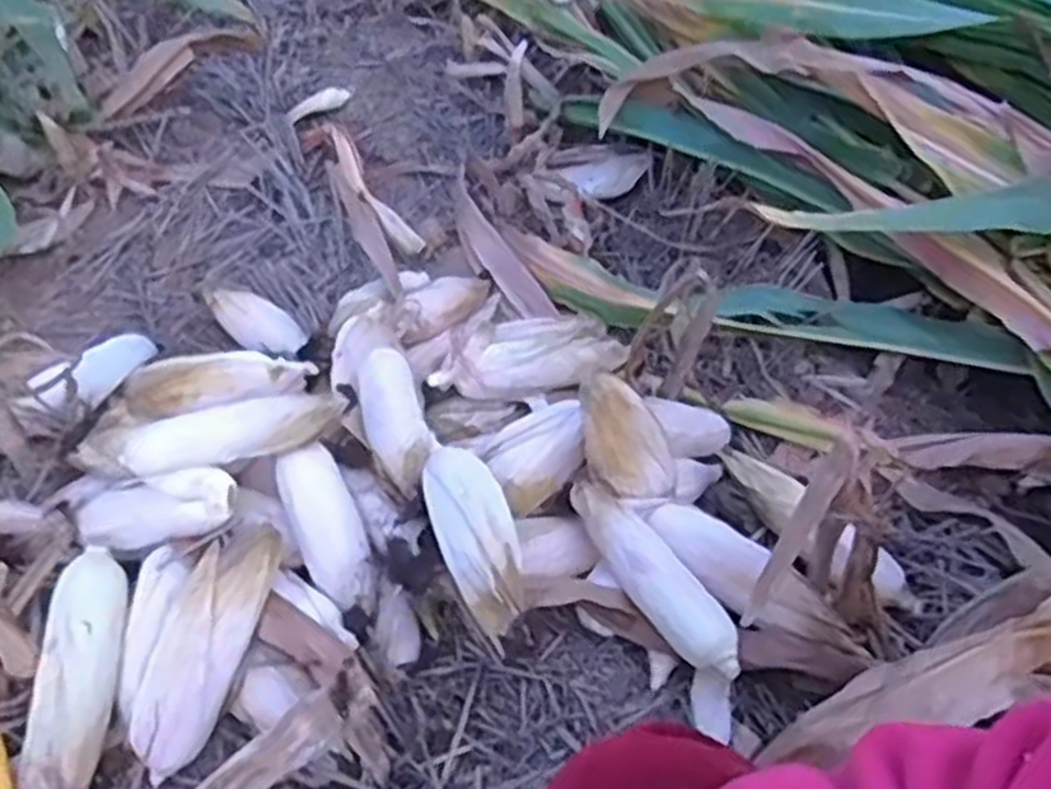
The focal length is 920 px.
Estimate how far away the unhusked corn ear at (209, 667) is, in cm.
82.7
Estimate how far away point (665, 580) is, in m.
0.845
